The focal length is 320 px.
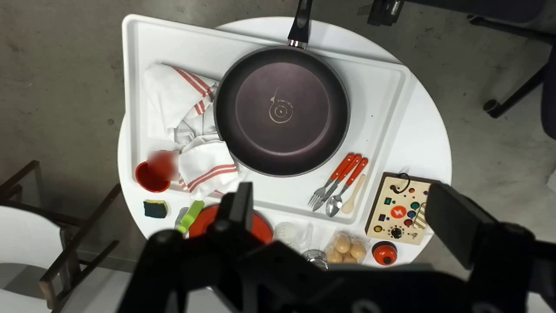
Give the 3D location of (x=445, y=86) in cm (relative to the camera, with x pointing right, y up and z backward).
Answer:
(75.4, 31.1, -142.2)

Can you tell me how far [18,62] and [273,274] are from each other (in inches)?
80.85

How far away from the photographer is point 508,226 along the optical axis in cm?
11.7

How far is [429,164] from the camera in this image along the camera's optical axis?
2.624 ft

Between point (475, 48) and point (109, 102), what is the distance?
5.696 feet

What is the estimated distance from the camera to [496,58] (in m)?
1.350

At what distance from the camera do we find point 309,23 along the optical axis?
0.673 m

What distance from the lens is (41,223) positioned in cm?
142.3

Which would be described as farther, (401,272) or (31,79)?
(31,79)

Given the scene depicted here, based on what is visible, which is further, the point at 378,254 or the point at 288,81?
the point at 378,254

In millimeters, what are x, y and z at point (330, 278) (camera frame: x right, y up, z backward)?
(14, -33, -85)

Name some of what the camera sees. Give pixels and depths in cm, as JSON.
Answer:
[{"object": "striped dish towels", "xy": [204, 161], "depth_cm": 77.5}, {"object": "frying pan", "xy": [282, 108], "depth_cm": 77.5}, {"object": "red-ended spoon", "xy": [335, 204], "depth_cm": 87.1}, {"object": "white tray", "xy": [375, 100], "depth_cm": 74.5}, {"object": "red cup", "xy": [153, 182], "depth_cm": 83.0}, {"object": "knife", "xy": [335, 184], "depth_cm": 84.3}]

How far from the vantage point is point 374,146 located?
79.5 cm

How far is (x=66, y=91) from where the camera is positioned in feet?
5.390

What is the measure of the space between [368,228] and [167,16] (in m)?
1.236

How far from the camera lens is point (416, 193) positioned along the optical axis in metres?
0.808

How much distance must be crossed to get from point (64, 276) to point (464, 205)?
5.909ft

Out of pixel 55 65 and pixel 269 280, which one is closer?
pixel 269 280
